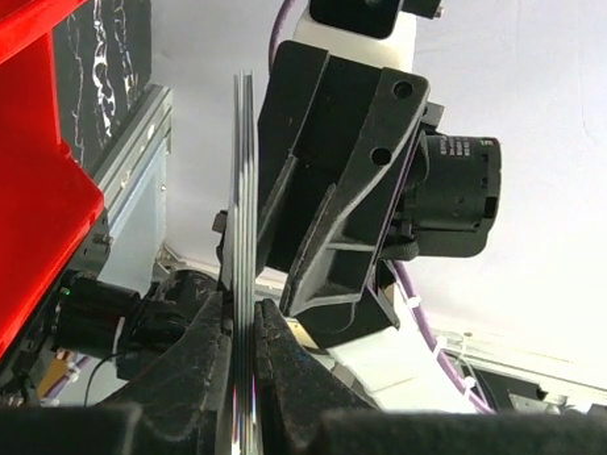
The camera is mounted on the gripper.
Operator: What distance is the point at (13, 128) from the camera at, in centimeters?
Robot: 29
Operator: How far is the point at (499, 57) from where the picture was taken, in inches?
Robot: 21
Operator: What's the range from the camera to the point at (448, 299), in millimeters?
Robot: 778
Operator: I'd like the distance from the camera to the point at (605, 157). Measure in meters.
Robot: 0.59
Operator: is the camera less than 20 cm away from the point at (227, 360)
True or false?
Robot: true
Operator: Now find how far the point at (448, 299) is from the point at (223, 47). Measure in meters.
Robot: 0.44
